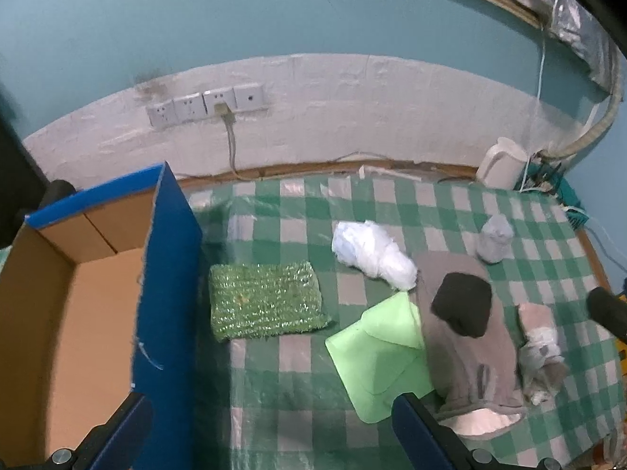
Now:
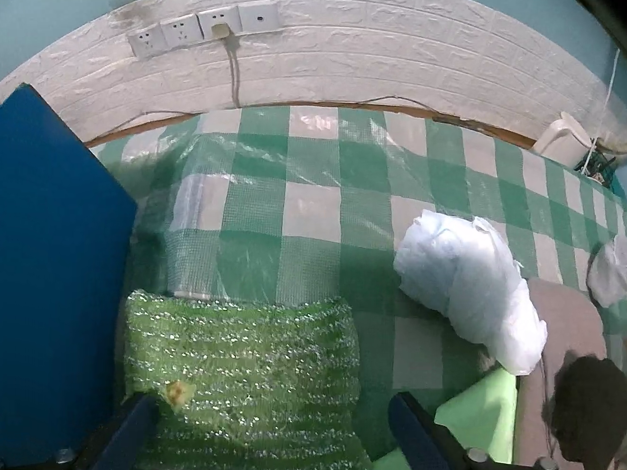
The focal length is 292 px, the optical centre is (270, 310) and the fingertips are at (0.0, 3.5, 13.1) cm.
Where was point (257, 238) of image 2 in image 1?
[269, 242]
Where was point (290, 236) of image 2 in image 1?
[284, 241]
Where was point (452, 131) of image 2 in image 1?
[367, 183]
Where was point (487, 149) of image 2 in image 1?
[390, 189]
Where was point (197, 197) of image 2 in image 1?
[239, 226]
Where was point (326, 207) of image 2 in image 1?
[299, 228]
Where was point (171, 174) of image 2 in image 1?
[221, 216]
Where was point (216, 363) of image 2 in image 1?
[256, 286]
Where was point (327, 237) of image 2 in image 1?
[301, 241]
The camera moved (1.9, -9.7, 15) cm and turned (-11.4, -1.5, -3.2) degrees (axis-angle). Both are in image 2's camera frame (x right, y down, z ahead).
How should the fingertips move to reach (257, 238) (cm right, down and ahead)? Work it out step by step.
In image 1: (269, 242)
Lens distortion: small
Without the rotation = (269, 242) rotated by (11.4, 1.5, 3.2) degrees = (283, 177)
Shift in y = 177 - 238 = -61 px
Pixels from centre = 177 - 310 = -133 px
Depth = (focal length · move down - pixels from centre · move ahead) / shift = (292 · (-9.7) - (-133) · 15) / (-61) = (-2832.4 - (-1995)) / (-61) = -837.4 / (-61) = 13.7 cm
Right of the camera = (x - centre x) · depth / focal length = (257 - 270) · 13.7 / 292 = -0.6 cm
Down from the camera = (y - centre y) · depth / focal length = (238 - 310) · 13.7 / 292 = -3.4 cm
Offset = (right, down, depth) - fingertips = (-0.6, -3.4, 13.7) - (0.0, 3.5, 13.1) = (-0.6, -6.9, 0.6) cm
Is that point where the fingertips would close? no
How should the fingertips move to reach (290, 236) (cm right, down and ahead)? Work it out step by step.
In image 1: (284, 241)
Lens distortion: small
Without the rotation = (284, 241) rotated by (11.4, 1.5, 3.2) degrees = (299, 177)
Shift in y = 177 - 236 = -59 px
Pixels from centre = 177 - 310 = -133 px
Depth = (focal length · move down - pixels from centre · move ahead) / shift = (292 · (-9.7) - (-133) · 15) / (-59) = (-2832.4 - (-1995)) / (-59) = -837.4 / (-59) = 14.2 cm
Right of the camera = (x - centre x) · depth / focal length = (290 - 270) · 14.2 / 292 = 1.0 cm
Down from the camera = (y - centre y) · depth / focal length = (236 - 310) · 14.2 / 292 = -3.6 cm
Offset = (right, down, depth) - fingertips = (1.0, -3.6, 14.2) - (0.0, 3.5, 13.1) = (1.0, -7.1, 1.1) cm
Is that point where the fingertips would close? no
